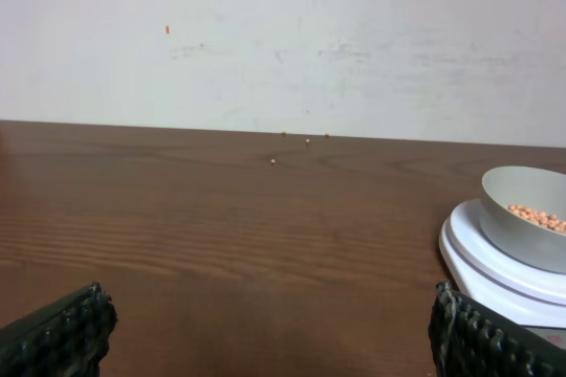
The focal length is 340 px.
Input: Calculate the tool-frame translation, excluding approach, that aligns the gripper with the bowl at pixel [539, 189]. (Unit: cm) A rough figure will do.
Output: Right by 27 centimetres / down by 8 centimetres
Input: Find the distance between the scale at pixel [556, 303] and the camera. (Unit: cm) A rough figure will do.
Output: 27 centimetres
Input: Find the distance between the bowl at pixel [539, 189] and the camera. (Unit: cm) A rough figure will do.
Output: 34 centimetres
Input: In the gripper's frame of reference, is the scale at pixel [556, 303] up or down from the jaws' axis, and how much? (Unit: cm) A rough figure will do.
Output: Down by 13 centimetres
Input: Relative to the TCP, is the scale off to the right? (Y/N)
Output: Y
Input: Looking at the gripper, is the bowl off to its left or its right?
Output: Right
